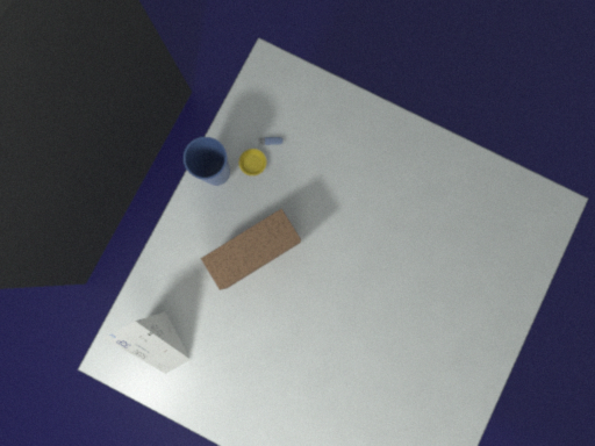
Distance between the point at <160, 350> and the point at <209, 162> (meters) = 0.35
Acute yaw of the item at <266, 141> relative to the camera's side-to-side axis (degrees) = 1
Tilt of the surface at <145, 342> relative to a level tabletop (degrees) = 59
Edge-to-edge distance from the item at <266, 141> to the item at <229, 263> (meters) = 0.13
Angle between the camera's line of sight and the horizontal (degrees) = 84
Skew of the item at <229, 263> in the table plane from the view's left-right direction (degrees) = 32
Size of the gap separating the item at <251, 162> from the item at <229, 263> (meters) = 0.09
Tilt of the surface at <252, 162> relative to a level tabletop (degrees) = 1
